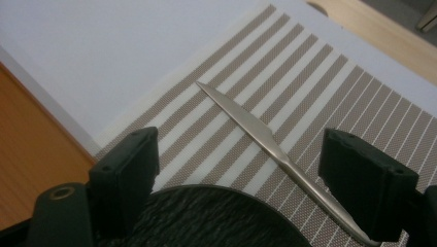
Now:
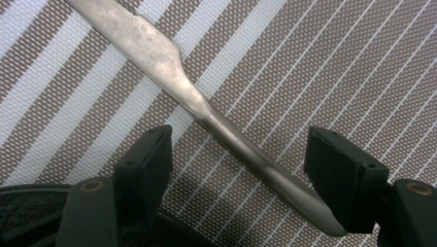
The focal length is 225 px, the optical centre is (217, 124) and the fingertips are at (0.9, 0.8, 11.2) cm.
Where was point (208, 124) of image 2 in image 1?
[285, 167]
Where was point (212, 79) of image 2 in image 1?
[287, 144]
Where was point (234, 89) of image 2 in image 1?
[299, 148]
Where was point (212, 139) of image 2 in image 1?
[287, 177]
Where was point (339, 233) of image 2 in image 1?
[374, 242]
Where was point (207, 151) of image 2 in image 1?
[285, 184]
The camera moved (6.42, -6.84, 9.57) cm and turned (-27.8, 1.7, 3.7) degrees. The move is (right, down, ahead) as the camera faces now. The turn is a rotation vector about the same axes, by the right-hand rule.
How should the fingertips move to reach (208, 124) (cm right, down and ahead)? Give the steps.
Match in image 1: (285, 167)
Lens distortion: small
Without the rotation = (285, 167) rotated by (27.8, -1.7, -3.7) degrees = (279, 51)
Disparity in y = 51 - 124 = -73 px
Pixels from centre = 51 - 124 = -73 px
Depth = (focal length * move down - pixels from centre * move ahead) / disparity = (225 * (-6.84) - (-73) * 9.57) / (-73) = (-1539 - (-698.61)) / (-73) = -840.39 / (-73) = 11.5 cm
Right of the camera = (x - centre x) * depth / focal length = (208 - 217) * 11.5 / 225 = -0.5 cm
Down from the camera = (y - centre y) * depth / focal length = (124 - 124) * 11.5 / 225 = 0.0 cm
Offset = (right, down, depth) - fingertips = (-0.5, 0.0, 11.5) - (0.9, 0.8, 11.2) = (-1.4, -0.8, 0.3) cm
If I closed now, would that point be between the fingertips? maybe
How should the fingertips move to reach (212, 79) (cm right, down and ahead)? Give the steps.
Match in image 1: (287, 144)
Lens distortion: small
Without the rotation = (287, 144) rotated by (27.8, -1.7, -3.7) degrees = (283, 25)
Disparity in x = 283 - 212 = 71 px
Pixels from centre = 283 - 217 = 66 px
Depth = (focal length * move right - pixels from centre * move ahead) / disparity = (225 * 6.42 - 66 * 9.57) / 71 = (1444.5 - 631.62) / 71 = 812.88 / 71 = 11.4 cm
Right of the camera = (x - centre x) * depth / focal length = (212 - 217) * 11.4 / 225 = -0.3 cm
Down from the camera = (y - centre y) * depth / focal length = (79 - 124) * 11.4 / 225 = -2.3 cm
Offset = (right, down, depth) - fingertips = (-0.3, -2.3, 11.4) - (0.9, 0.8, 11.2) = (-1.2, -3.1, 0.2) cm
If I closed now, would that point be between the fingertips? no
